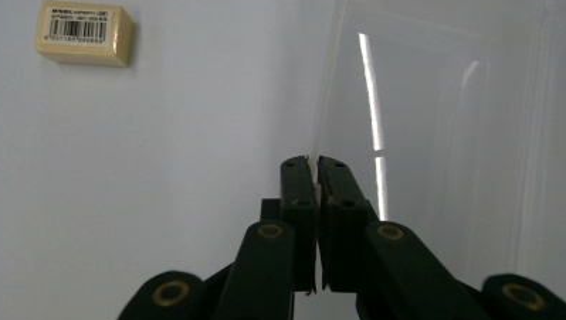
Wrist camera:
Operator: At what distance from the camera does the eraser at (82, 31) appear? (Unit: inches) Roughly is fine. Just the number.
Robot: 5
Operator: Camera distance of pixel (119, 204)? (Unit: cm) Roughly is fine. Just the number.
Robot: 13
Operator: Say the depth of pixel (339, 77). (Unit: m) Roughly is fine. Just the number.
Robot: 0.13
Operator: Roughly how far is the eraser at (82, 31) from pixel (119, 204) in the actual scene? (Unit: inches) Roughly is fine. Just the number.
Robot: 3
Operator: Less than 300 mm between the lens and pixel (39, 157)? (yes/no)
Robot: yes
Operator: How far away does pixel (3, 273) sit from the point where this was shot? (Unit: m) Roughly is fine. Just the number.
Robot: 0.13
